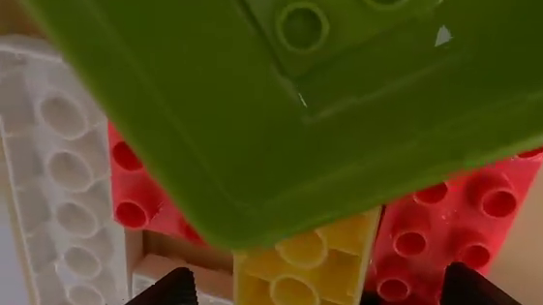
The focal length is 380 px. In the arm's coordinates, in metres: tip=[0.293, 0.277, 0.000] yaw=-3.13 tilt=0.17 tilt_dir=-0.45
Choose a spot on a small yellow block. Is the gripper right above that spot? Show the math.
Small yellow block: at (295, 290)
Where the gripper would land: (320, 286)
Error right in the image ≈ -0.005 m
Error up in the image ≈ 0.001 m
Image right, in the arm's axes = (cos(yaw), sin(yaw)) = (cos(-3.13), sin(-3.13)) = (-1.000, -0.012)
Image up, in the arm's axes = (-sin(yaw), cos(yaw)) = (0.012, -1.000)
Move = error right × image right + error up × image up = -0.005 × (-1.000, -0.012) + 0.001 × (0.012, -1.000) = (0.005, -0.001) m
Goal = tip + move = (0.293, 0.277) + (0.005, -0.001) = (0.298, 0.276) m
Length of the move = √(0.005² + (-0.001)²) = 0.005 m
Lined up (within 0.02 m)? 0.005 < 0.02, so yes
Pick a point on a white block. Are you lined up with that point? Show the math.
White block: at (68, 173)
Where the gripper would land: (320, 286)
Error right in the image ≈ -0.074 m
Error up in the image ≈ 0.021 m
Image right, in the arm's axes = (cos(yaw), sin(yaw)) = (cos(-3.13), sin(-3.13)) = (-1.000, -0.012)
Image up, in the arm's axes = (-sin(yaw), cos(yaw)) = (0.012, -1.000)
Move = error right × image right + error up × image up = -0.074 × (-1.000, -0.012) + 0.021 × (0.012, -1.000) = (0.074, -0.020) m
Goal = tip + move = (0.293, 0.277) + (0.074, -0.020) = (0.367, 0.257) m
Length of the move = √(0.074² + (-0.020)²) = 0.077 m
Lined up (within 0.02 m)? 0.077 ≥ 0.02, so no
